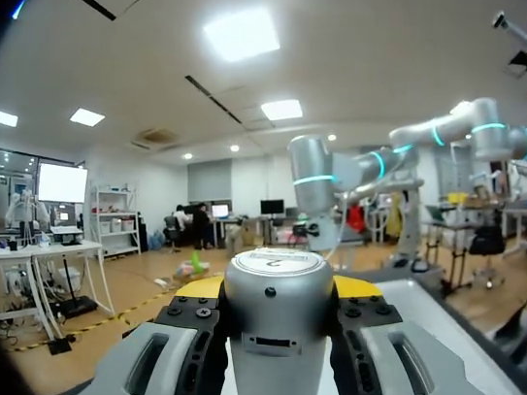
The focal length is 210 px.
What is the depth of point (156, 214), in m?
4.64
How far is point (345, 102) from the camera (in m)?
3.06
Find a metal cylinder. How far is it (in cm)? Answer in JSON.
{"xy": [311, 158], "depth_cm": 48.9}
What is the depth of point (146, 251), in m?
3.98
